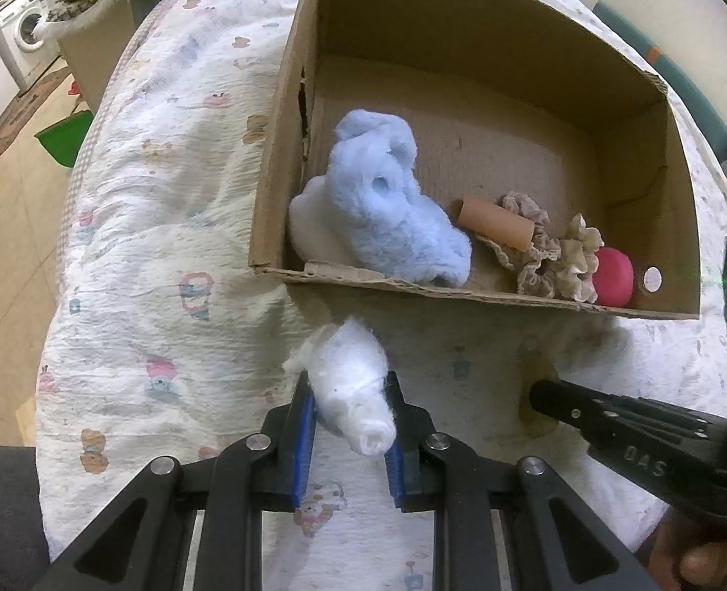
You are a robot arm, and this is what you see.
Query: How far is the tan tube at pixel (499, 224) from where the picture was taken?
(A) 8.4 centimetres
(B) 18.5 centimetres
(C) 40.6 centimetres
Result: B
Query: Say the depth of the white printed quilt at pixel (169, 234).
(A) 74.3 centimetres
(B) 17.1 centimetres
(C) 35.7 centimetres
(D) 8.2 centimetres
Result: B
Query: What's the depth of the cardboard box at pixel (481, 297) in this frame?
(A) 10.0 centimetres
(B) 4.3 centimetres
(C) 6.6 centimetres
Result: A
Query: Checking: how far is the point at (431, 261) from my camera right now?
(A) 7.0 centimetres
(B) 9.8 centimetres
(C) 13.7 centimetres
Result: C
